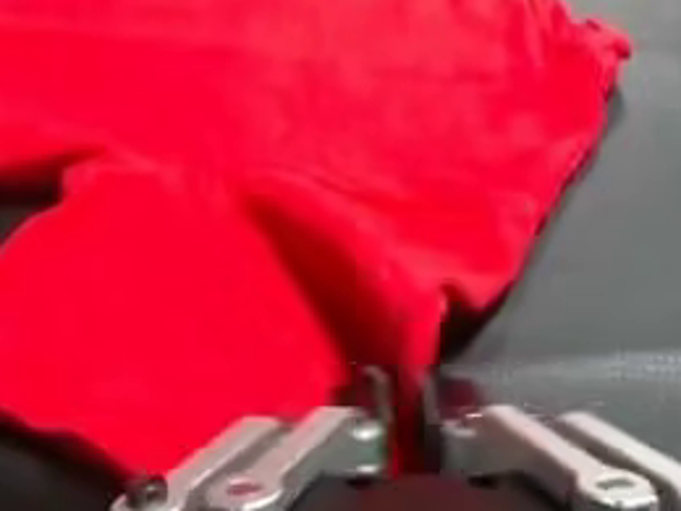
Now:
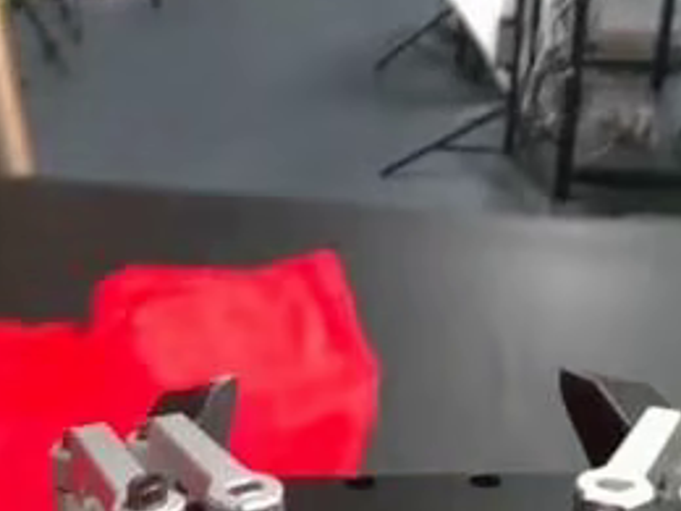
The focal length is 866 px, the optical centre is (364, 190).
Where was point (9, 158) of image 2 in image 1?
out of view
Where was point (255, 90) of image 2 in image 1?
out of view
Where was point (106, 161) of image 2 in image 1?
out of view
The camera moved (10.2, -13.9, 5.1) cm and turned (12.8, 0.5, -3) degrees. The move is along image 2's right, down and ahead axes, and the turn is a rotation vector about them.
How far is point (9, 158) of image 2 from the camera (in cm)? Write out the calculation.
In image 1: out of view, so can't triangulate
Estimated depth ≈ 122.6 cm
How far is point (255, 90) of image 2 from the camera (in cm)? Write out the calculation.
In image 1: out of view, so can't triangulate
Estimated depth ≈ 327.5 cm
